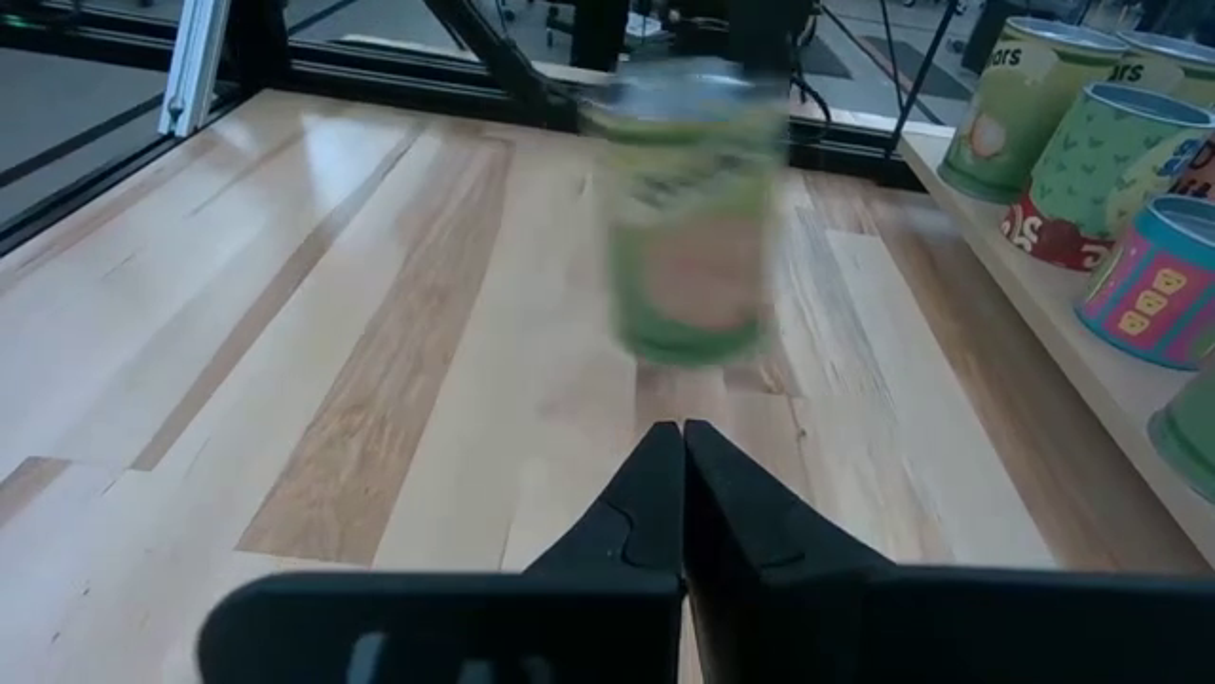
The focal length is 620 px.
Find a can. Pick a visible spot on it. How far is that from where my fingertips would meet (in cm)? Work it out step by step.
Where the fingertips would meet: pixel (673, 451), depth ≈ 10.9 cm
Can: pixel (1128, 139), depth ≈ 30.8 cm
Ahead = object depth - fingertip depth = 30.8 - 10.9 = 19.9 cm
Right of the fingertips ≈ 24.9 cm
Down from the fingertips ≈ -12.3 cm
Straight-line distance = √(ahead² + right² + down²) = √(19.9² + 24.9² + (-12.3)²) = 34.2 cm
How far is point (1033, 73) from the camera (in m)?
0.365
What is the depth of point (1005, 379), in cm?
34.0
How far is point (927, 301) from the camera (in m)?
0.392
